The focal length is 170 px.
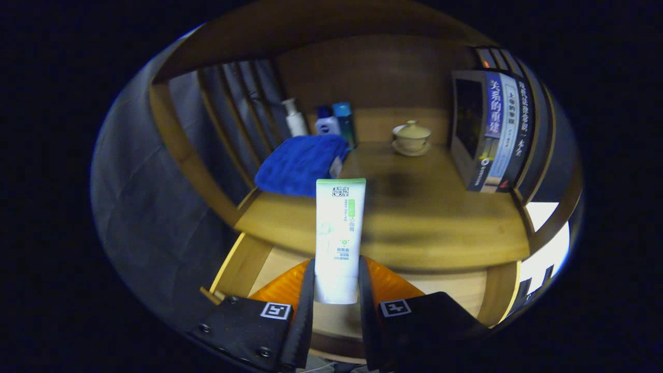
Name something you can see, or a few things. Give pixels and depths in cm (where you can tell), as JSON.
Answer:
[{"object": "saucer", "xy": [418, 153], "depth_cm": 34.9}, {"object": "pulled-out wooden drawer", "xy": [238, 264], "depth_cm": 27.9}, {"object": "white pump bottle", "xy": [295, 119], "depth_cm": 41.5}, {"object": "green top band", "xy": [341, 181]}, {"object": "folded blue towel", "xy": [300, 163], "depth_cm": 32.7}]

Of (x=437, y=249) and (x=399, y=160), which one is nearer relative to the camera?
(x=437, y=249)

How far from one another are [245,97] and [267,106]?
7.7 cm

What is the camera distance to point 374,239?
0.228 metres

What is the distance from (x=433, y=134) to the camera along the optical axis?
1.233ft

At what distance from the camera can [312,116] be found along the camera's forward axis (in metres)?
0.446

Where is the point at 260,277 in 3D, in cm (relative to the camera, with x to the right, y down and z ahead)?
(-18.0, 23.1, 33.2)

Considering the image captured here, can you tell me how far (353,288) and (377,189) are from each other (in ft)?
0.746

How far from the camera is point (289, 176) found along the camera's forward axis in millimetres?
311

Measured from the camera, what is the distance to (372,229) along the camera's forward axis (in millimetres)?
243

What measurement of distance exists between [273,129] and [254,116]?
75mm

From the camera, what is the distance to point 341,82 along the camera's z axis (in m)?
0.343

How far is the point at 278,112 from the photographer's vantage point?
406mm

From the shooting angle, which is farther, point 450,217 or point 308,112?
point 308,112

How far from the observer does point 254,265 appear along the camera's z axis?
0.324 metres

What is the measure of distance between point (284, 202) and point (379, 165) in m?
0.226

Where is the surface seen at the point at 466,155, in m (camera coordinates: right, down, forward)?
(0.255, -0.084, 0.251)

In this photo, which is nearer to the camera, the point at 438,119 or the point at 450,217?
the point at 450,217
